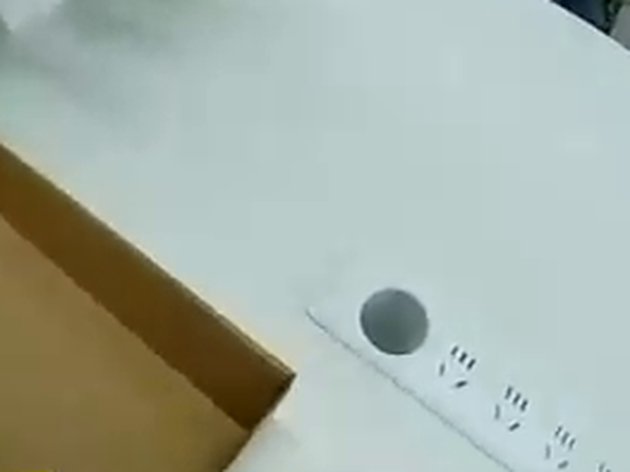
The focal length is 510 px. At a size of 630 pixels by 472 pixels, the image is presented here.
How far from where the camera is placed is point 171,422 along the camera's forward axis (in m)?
0.210

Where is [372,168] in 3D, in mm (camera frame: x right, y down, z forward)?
(42, -46, 354)

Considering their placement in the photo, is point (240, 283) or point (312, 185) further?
point (312, 185)

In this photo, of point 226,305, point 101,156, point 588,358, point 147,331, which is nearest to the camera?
point 147,331

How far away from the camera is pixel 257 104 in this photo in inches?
14.84

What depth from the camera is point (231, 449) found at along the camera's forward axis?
0.699 ft

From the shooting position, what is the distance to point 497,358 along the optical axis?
28.4 centimetres

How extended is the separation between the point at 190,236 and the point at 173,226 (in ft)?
0.041

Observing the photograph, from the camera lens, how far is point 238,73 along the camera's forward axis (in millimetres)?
398

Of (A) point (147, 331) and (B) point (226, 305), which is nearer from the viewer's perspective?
(A) point (147, 331)

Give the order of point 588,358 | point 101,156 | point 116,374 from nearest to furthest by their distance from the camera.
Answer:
1. point 116,374
2. point 588,358
3. point 101,156

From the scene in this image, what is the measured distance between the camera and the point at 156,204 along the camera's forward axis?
1.002 ft

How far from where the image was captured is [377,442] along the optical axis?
0.799 ft

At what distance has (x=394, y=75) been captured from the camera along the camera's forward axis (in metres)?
0.428

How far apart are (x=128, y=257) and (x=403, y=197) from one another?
7.56 inches

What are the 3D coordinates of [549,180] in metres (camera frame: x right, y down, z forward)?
(0.197, -0.044, 0.384)

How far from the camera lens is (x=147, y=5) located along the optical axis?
1.483 ft

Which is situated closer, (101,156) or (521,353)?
(521,353)

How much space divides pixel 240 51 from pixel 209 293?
9.38 inches

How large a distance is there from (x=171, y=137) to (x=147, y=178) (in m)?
0.041

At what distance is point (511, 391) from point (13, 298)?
0.280 metres

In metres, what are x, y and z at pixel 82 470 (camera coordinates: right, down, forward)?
(-0.084, 0.092, 0.165)

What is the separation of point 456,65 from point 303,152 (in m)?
0.209
